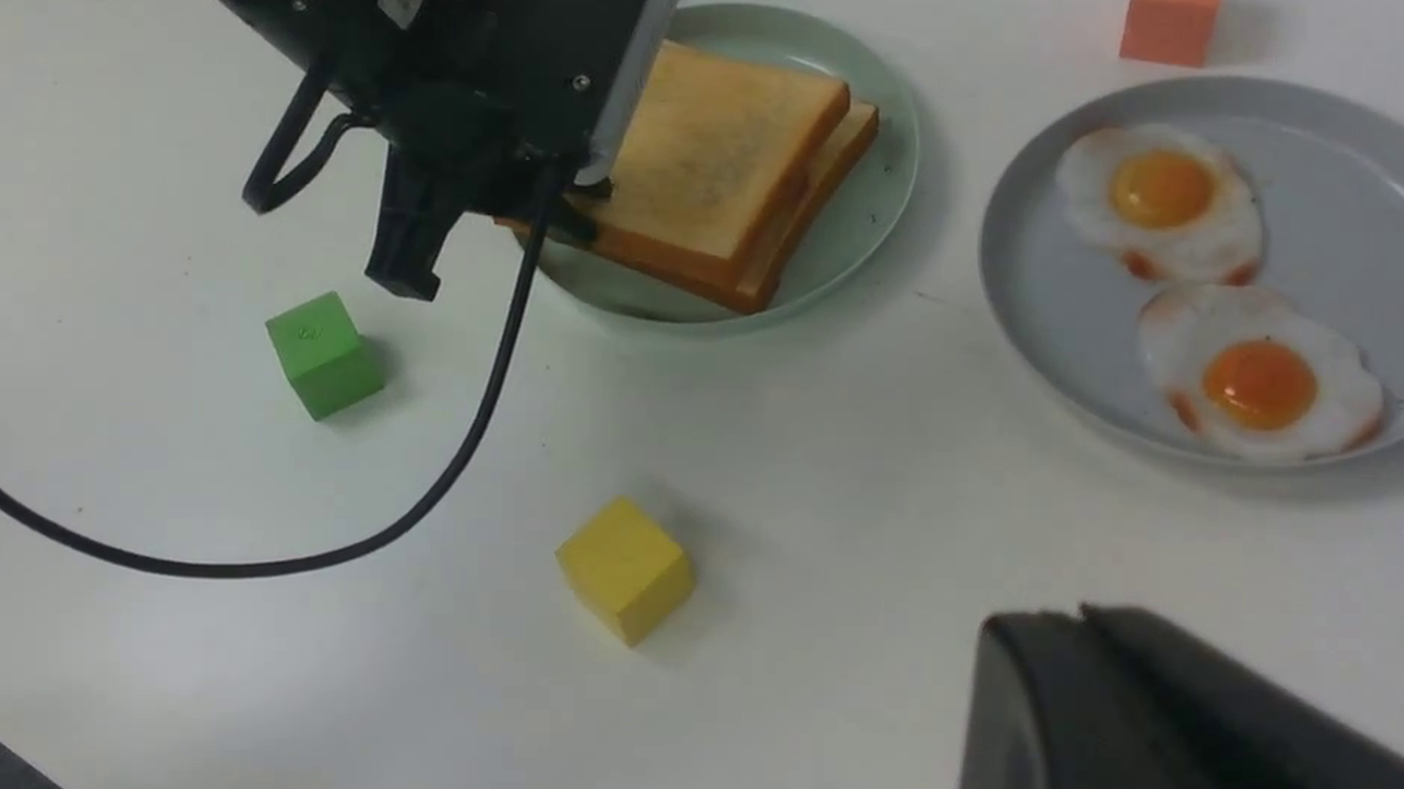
- Sweeping a sheet leftward across the whole view, which ends up covered first: the yellow cube at 625,562 or the green cube at 332,368?
- The yellow cube
- If the image were mirrored left to right before planning, on which side, right or left, would the green cube at 332,368 appear?
- Right
